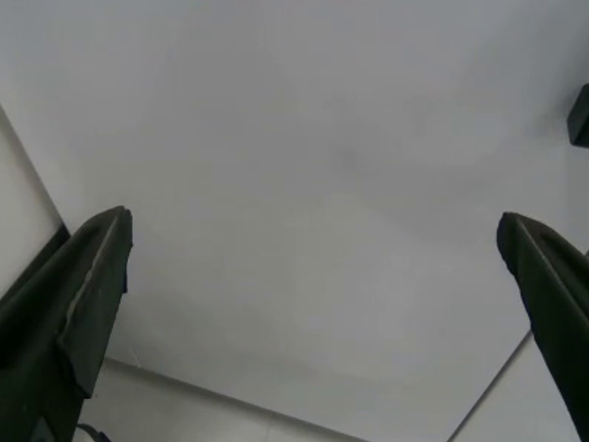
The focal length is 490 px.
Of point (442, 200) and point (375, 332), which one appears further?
point (375, 332)

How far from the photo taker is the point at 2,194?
0.405 m

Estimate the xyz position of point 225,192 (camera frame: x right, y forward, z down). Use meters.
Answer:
(-0.048, 0.339, -0.020)

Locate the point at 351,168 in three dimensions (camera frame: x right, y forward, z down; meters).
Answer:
(0.033, 0.284, -0.030)

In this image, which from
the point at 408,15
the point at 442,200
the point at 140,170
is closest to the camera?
the point at 408,15

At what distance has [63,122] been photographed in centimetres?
34.2

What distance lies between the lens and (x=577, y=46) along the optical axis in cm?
19.7

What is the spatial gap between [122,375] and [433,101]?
2.313 ft

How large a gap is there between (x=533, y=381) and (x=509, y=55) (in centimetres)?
27.0

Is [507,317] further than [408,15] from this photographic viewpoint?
Yes

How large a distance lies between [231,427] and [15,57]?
585mm

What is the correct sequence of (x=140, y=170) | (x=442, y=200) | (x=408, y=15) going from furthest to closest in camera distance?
1. (x=140, y=170)
2. (x=442, y=200)
3. (x=408, y=15)

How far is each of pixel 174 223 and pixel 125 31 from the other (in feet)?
0.532

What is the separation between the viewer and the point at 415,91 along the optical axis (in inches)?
9.22

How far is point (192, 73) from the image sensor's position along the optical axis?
0.275 m

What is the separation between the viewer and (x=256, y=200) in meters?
0.334

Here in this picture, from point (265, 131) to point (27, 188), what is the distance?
26.7cm

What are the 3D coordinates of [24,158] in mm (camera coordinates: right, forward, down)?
(-237, 422, -55)

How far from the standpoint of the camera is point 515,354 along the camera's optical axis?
34.9 centimetres

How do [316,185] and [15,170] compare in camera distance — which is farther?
[15,170]

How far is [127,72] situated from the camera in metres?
0.289

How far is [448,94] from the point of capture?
0.754 ft

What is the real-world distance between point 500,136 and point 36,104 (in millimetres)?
300
